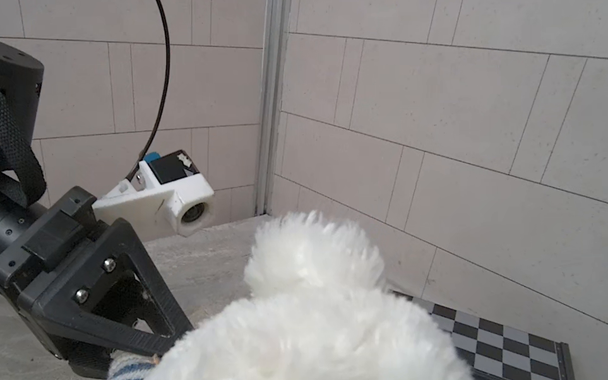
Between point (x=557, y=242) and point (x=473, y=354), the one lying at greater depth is point (x=557, y=242).
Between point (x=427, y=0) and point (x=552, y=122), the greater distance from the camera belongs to point (x=427, y=0).
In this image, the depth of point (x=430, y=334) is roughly 113 millimeters.
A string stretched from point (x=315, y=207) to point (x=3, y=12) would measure 588 millimeters.
